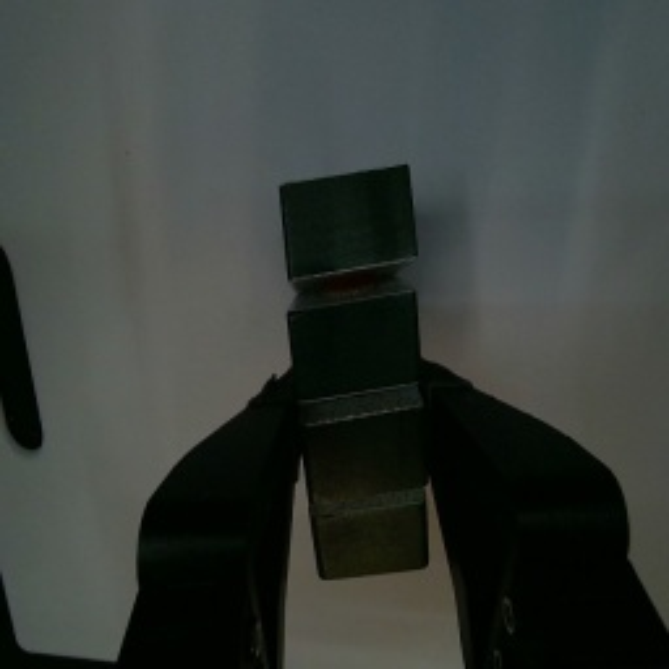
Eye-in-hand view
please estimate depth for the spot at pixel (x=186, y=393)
193 millimeters.

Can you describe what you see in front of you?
I see a dimly lit, pale surface with a row of dark, greenish block-shaped pieces lined up in the middle. My two dark fingers are on either side of the lower pieces. Part of another dark object shows at the left edge.

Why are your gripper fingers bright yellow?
They aren't yellow; they're black.

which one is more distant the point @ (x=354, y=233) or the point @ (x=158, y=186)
It's the point @ (x=158, y=186).

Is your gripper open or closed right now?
Partly open, with blocks between the fingers.

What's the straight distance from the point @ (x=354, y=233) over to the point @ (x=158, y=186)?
Roughly 110 millimeters in a straight line.

